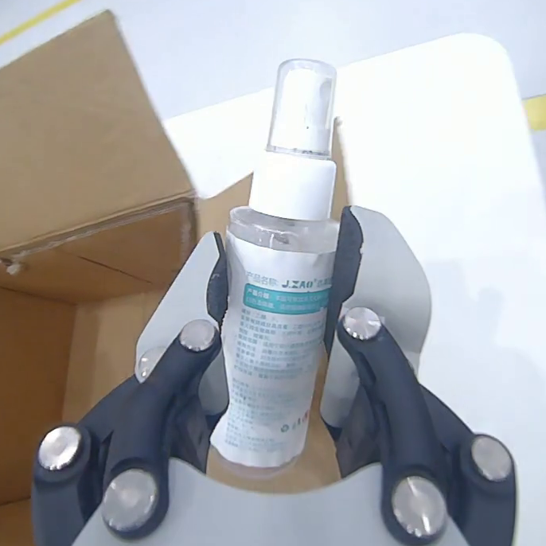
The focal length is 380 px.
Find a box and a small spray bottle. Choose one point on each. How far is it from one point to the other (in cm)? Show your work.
Box: pixel (48, 185), depth ~ 28.7 cm
Small spray bottle: pixel (282, 239), depth ~ 11.7 cm
Offset across the image ~ 18.1 cm
Depth offset = 28.7 - 11.7 = 17.0 cm
Total distance = sqrt(offset across the image**2 + depth offset**2) = sqrt(18.1**2 + 17.0**2) = 24.8 cm
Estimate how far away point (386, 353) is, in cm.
8.1
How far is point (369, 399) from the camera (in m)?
0.08
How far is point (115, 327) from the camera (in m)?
0.47
